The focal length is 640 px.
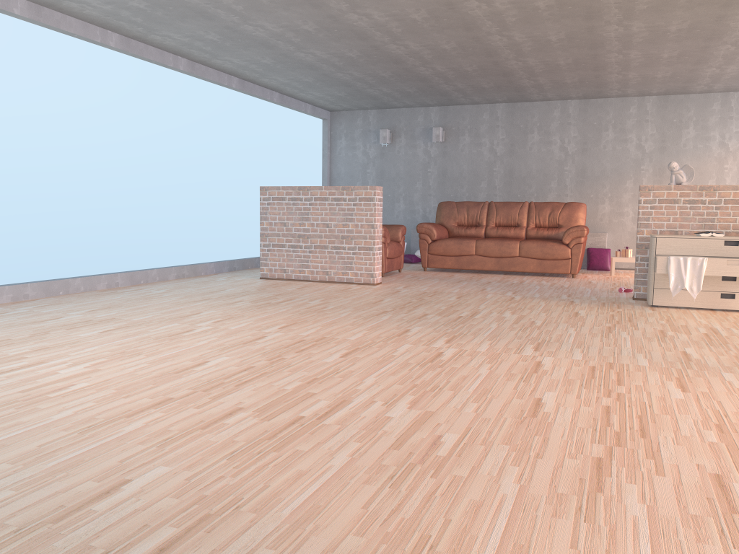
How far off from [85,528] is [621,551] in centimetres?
126

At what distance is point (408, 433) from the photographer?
2237 millimetres

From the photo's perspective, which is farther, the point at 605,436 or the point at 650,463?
the point at 605,436

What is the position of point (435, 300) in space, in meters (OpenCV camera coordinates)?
(0.59, 0.21, 5.72)

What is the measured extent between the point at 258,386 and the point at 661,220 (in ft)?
14.5

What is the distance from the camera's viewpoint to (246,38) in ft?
20.7

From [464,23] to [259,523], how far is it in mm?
5175

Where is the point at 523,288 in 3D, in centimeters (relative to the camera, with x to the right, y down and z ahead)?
(162, 12, 672)

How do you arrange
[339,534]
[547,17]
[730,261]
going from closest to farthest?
1. [339,534]
2. [730,261]
3. [547,17]

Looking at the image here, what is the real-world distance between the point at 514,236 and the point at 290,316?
482 cm

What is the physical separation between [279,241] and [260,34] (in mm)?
2196

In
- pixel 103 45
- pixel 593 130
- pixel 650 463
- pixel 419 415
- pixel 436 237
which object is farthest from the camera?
pixel 593 130

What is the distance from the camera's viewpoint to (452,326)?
4.39 metres

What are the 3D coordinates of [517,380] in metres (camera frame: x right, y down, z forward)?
(0.69, 0.48, 2.97)

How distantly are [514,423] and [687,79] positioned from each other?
7172 millimetres

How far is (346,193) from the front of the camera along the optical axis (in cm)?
688

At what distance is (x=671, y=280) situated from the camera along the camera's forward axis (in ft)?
17.0

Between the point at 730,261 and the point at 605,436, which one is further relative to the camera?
the point at 730,261

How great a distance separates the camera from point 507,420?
238 centimetres

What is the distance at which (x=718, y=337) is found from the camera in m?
4.13

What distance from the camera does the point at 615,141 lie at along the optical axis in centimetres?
923

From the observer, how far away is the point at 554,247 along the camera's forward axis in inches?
314

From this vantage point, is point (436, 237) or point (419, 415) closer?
point (419, 415)
